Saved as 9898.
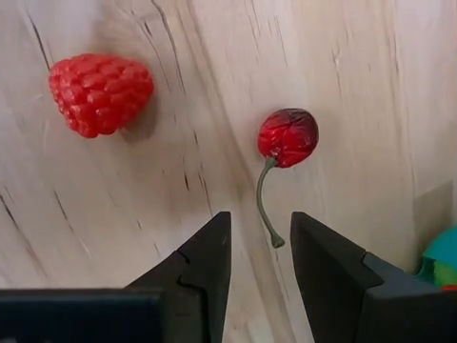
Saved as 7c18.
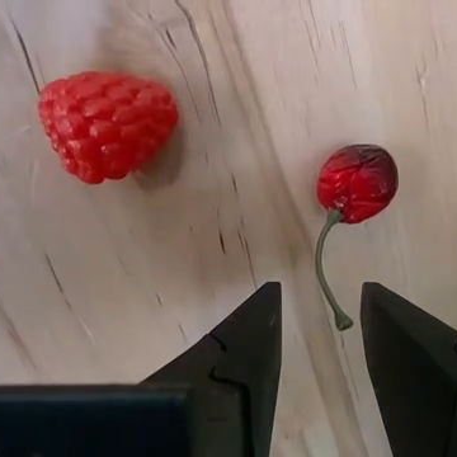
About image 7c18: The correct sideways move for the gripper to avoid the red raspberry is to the right.
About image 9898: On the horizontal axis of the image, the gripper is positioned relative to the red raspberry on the right.
